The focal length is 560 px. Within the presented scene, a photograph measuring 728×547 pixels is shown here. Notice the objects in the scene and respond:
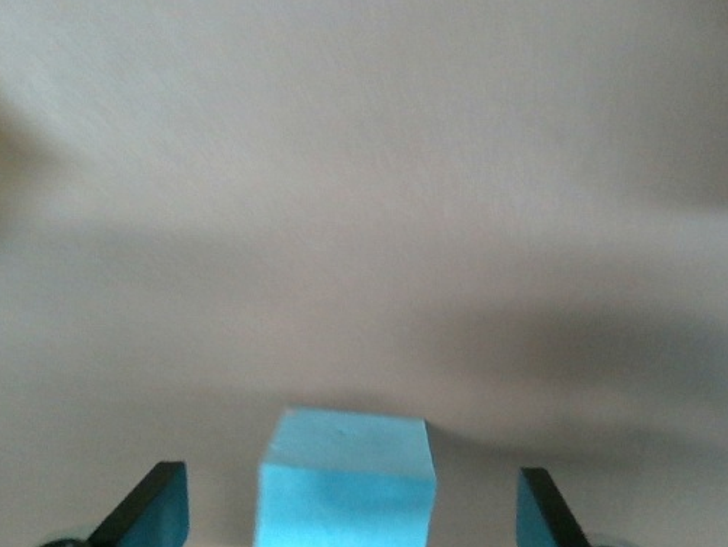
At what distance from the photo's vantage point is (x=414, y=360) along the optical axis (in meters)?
0.244

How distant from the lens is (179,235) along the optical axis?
23.9cm

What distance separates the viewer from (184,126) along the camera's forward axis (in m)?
0.233

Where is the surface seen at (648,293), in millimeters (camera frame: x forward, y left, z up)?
(239, -124, -9)

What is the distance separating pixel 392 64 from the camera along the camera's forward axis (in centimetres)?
22.9

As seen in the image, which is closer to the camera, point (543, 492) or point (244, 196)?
point (543, 492)

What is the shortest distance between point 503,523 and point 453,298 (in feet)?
0.353

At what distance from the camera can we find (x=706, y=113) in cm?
23.0

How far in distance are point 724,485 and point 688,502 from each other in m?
0.018

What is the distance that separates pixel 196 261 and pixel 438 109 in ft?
0.391

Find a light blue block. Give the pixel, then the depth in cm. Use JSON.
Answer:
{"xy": [350, 466], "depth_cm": 19.7}

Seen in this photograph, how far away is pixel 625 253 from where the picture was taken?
237 mm

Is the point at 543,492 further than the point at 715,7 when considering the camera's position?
No

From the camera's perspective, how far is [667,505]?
9.86 inches

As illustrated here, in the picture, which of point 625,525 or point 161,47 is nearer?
point 161,47

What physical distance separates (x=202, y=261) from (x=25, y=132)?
88mm

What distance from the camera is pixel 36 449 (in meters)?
0.251

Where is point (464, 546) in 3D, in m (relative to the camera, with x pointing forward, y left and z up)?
(0.254, -0.046, -0.126)
